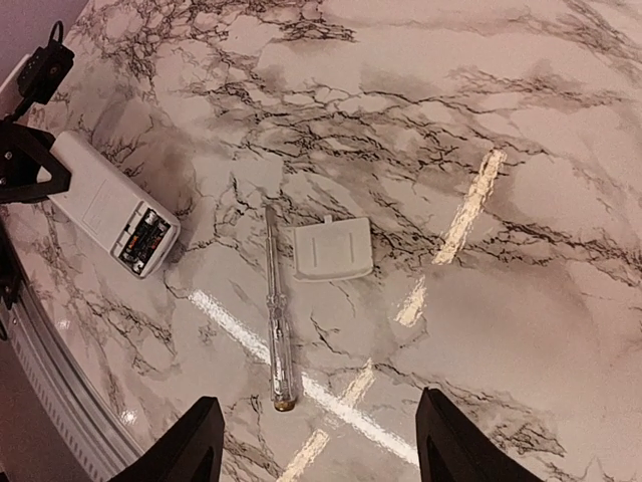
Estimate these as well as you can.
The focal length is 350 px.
Hit the batteries from its left side, as seen in the image: would it move toward the picture's middle?
yes
Suppose a hand presses on the camera-view right side of the batteries and shoves it sideways; will the batteries go away from the gripper or toward the gripper?
away from the gripper
